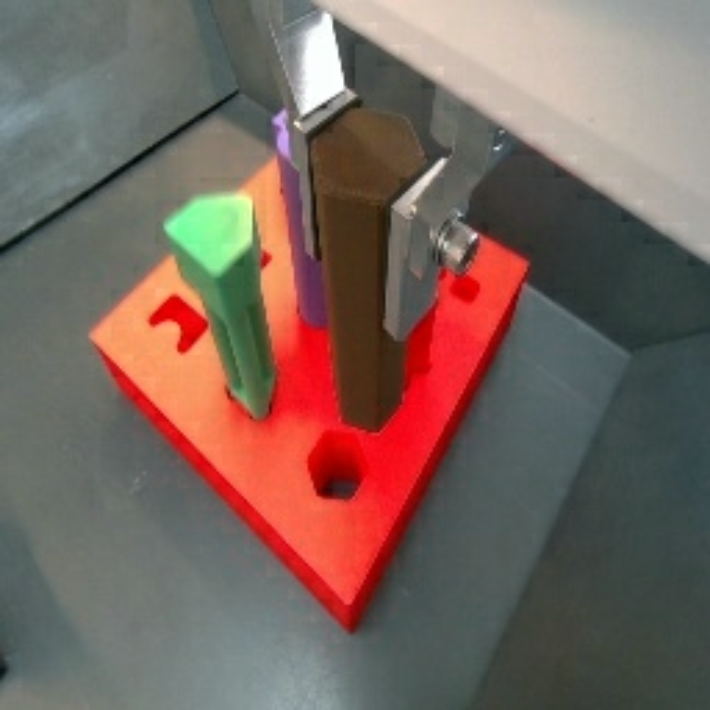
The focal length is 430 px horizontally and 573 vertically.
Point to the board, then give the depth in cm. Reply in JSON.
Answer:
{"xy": [195, 375], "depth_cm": 28.4}

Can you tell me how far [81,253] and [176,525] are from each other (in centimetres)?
24.9

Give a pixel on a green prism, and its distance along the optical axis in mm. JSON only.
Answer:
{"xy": [223, 300], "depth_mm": 194}

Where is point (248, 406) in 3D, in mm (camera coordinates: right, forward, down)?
(-60, 263, 24)

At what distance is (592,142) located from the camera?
0.066 meters

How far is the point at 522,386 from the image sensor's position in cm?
33.4

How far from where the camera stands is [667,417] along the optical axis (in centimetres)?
27.5

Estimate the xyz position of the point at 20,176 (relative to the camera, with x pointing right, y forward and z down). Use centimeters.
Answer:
(-32.5, 42.7, -13.4)

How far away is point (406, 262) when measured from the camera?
12.0 centimetres

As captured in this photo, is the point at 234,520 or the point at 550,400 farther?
the point at 550,400

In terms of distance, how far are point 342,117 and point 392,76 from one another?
0.292m

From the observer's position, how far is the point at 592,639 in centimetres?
21.4

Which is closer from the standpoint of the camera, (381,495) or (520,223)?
(381,495)

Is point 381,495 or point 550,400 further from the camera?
point 550,400

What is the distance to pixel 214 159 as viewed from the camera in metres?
0.482

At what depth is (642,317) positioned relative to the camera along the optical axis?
0.329m

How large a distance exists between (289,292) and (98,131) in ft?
1.010

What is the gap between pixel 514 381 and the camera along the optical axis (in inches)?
13.26

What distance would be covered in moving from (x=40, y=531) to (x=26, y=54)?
368 mm
